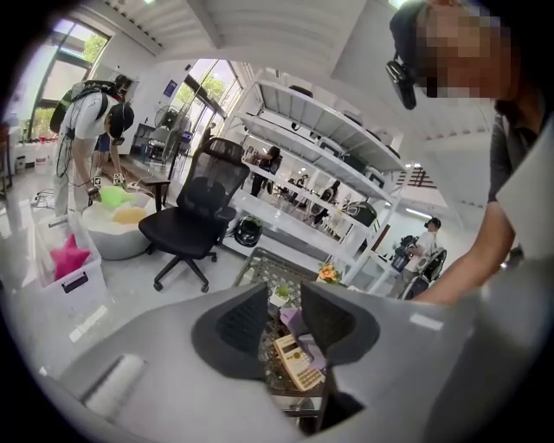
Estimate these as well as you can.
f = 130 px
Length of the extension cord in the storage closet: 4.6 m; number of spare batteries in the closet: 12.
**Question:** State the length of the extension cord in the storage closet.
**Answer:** The extension cord in the storage closet is 4.6 m long.

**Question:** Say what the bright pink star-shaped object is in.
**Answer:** The pink star-shaped object is in a white bin.

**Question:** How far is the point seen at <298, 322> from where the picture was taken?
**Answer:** 28.2 centimetres

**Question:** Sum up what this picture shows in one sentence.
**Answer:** It shows a wide-angle view from a gripper reaching toward small items on a table in a bright room with shelves, an office chair and several people.

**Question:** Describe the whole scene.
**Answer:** A gripper with dark jaws is held over a table with a yellow calculator and a purple object on it, in a bright white room. Behind it are a black mesh office chair, tall white shelves and a white bin holding a pink star-shaped object. Several people are around the room, including one bending over at the left and one close by at the right whose face is blurred.

